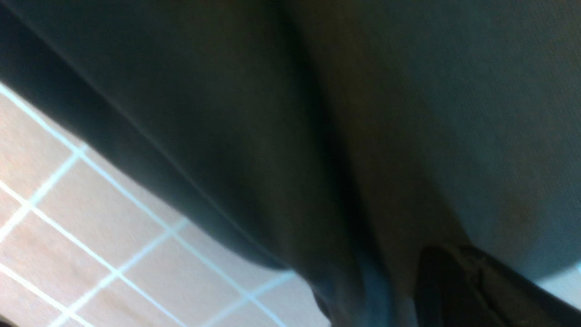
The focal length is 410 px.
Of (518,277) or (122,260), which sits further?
(122,260)

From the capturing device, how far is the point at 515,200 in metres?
0.137

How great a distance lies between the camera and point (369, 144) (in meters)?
0.132

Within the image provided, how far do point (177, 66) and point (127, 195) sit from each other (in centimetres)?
6.9

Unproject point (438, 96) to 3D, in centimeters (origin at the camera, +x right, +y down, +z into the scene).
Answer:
(4.2, -2.2, 12.3)

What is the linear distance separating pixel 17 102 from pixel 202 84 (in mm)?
80

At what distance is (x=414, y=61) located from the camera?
11.9 centimetres

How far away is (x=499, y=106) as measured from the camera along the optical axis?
12.3 centimetres

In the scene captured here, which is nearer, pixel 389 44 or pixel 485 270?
pixel 485 270

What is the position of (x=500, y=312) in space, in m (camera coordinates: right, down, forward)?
(0.041, 0.029, 0.084)

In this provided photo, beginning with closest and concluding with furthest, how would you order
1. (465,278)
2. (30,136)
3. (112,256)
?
1. (465,278)
2. (30,136)
3. (112,256)

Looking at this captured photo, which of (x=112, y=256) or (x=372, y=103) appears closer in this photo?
(x=372, y=103)

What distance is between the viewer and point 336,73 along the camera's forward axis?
12.3 cm

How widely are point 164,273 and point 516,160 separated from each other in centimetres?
14.9

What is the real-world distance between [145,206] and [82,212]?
29 millimetres

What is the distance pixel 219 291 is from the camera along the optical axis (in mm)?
189

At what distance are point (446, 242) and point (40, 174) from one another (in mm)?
161

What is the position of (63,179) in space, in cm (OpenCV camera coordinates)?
(-9.6, 0.3, 16.8)

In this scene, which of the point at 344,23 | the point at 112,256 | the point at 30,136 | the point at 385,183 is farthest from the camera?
the point at 112,256

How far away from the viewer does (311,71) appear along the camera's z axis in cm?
12.4

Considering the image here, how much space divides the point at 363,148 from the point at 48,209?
136 mm

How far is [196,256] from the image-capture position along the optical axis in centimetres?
18.0

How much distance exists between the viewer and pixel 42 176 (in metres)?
0.169
